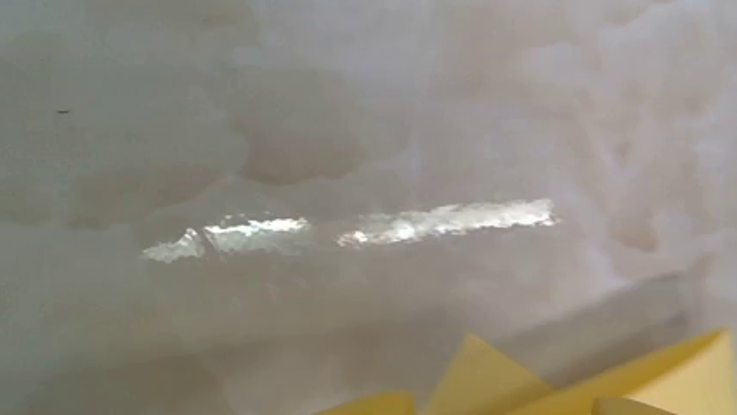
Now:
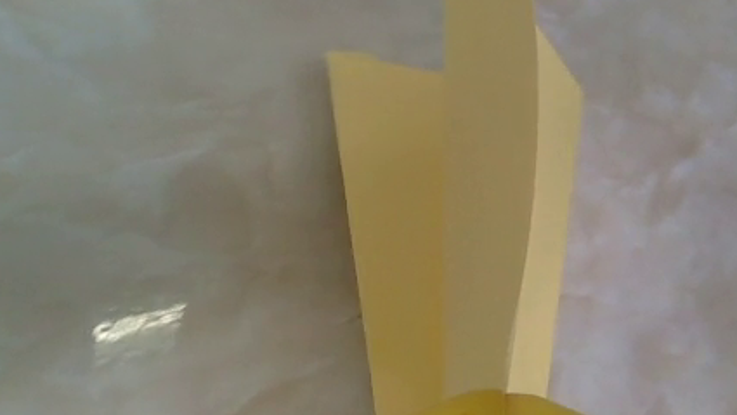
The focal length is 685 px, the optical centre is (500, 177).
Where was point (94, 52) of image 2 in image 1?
out of view
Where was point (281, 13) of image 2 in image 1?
out of view
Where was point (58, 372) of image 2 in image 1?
out of view
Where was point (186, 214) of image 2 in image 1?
out of view
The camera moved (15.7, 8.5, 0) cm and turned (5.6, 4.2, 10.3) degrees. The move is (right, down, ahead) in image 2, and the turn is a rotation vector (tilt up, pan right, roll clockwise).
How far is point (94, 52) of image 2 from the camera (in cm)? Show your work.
Match in image 1: out of view, so can't triangulate
Estimated depth ≈ 16.4 cm
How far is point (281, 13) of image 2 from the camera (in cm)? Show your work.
Match in image 1: out of view, so can't triangulate
Estimated depth ≈ 19.3 cm
